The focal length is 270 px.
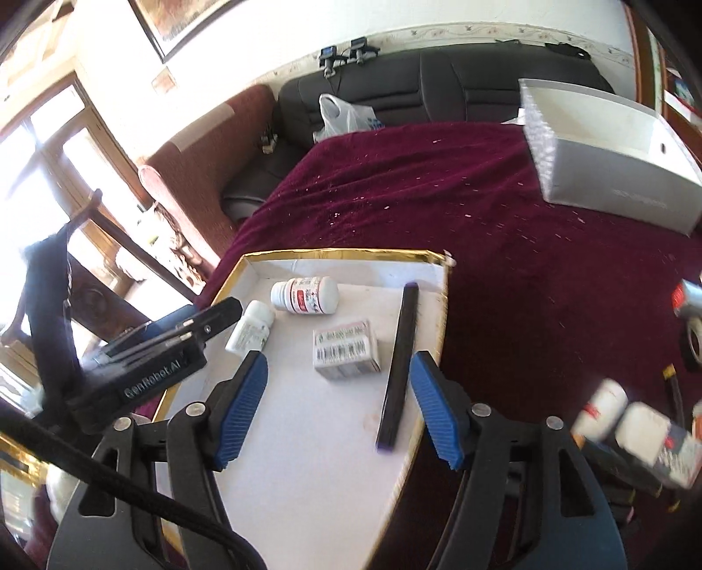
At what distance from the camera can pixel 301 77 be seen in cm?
115.8

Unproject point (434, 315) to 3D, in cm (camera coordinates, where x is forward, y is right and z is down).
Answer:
(21.6, 8.1, 2.2)

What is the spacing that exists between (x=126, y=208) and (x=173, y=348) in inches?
127.82

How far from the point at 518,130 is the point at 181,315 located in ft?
1.82

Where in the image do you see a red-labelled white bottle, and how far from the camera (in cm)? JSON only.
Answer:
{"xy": [304, 295], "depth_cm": 23.9}

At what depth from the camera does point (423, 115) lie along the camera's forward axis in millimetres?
999

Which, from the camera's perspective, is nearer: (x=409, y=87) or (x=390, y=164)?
(x=390, y=164)

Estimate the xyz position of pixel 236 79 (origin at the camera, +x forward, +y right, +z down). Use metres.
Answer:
(1.311, -0.676, -1.404)

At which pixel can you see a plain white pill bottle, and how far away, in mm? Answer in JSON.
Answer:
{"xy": [249, 327], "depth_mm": 247}

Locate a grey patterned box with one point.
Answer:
(614, 162)

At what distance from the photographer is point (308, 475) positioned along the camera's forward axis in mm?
170

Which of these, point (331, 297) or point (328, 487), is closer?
point (328, 487)

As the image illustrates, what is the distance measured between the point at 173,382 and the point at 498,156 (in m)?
0.44

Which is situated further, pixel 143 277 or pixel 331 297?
pixel 143 277

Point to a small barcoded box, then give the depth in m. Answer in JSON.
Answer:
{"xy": [346, 349], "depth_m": 0.200}

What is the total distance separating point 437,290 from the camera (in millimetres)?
228

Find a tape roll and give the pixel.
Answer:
(695, 344)

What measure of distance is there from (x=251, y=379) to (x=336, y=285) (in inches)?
6.51

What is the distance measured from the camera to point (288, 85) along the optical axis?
1188mm

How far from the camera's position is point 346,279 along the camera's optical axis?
10.57 inches

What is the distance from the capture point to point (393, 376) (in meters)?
0.19

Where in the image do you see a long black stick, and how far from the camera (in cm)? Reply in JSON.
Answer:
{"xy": [399, 364], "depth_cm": 19.4}

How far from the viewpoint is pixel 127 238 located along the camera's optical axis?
20.43 inches
